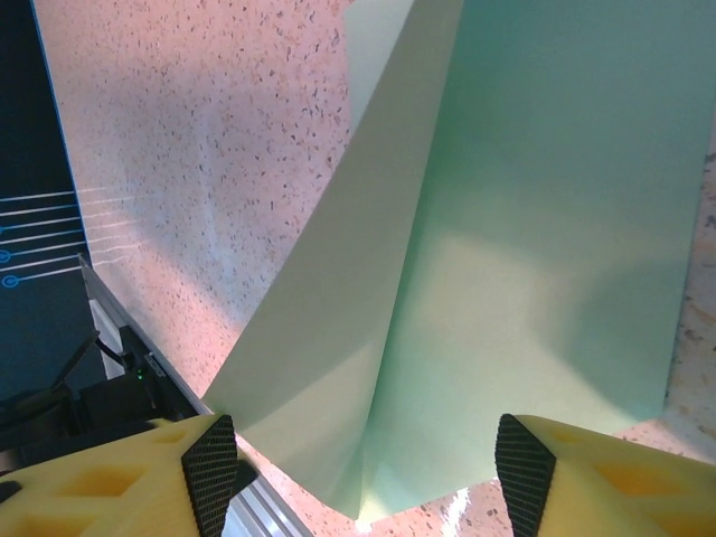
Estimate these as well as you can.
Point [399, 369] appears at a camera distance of 15.7 centimeters.
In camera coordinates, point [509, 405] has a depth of 12.4 centimeters.
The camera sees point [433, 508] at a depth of 16.2 centimeters.
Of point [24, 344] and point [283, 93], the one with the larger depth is point [24, 344].
